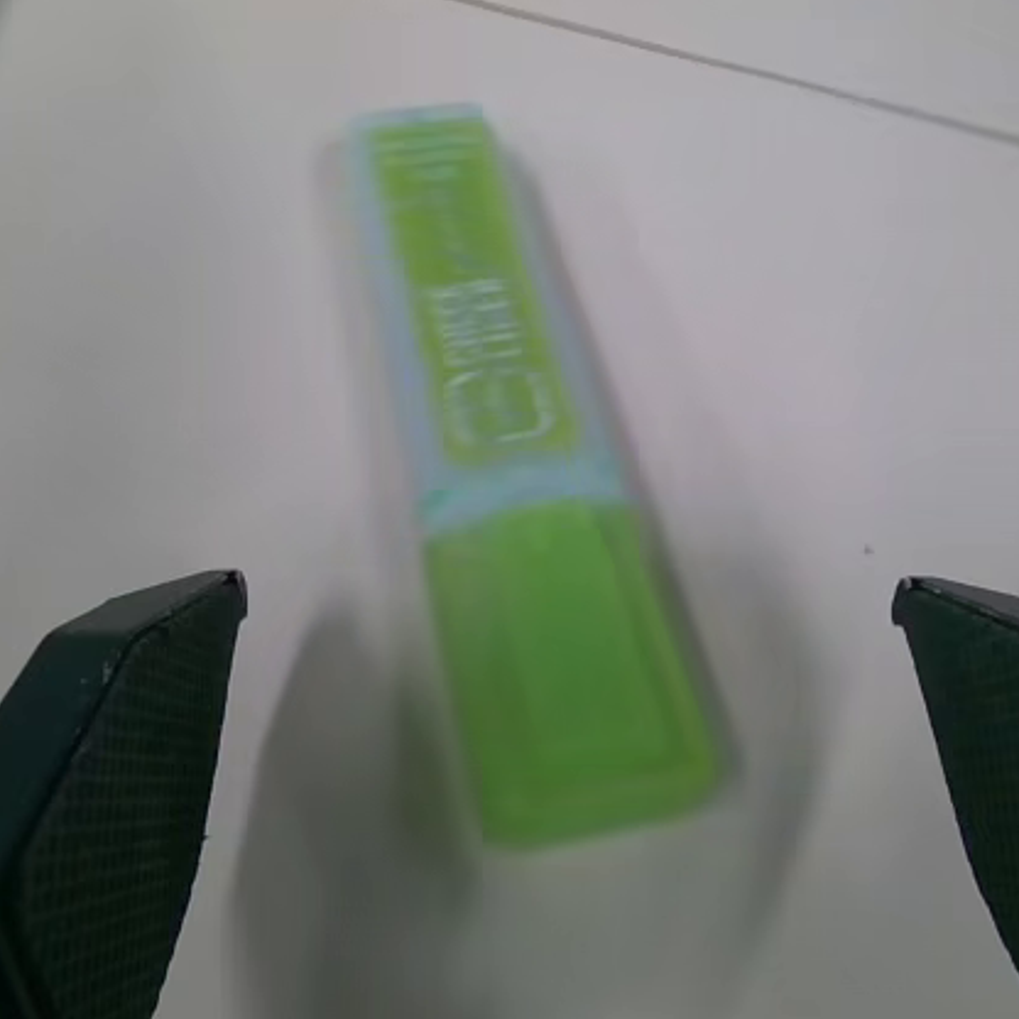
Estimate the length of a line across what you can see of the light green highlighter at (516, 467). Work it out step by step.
Physical span ≈ 2.5 cm
Edges: (420, 490), (613, 444)
Span in pixels = √((613 − 420)² + (490 − 444)²) = 198 px
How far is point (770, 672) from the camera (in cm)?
11.9
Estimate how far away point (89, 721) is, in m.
0.065
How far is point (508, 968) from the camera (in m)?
0.099
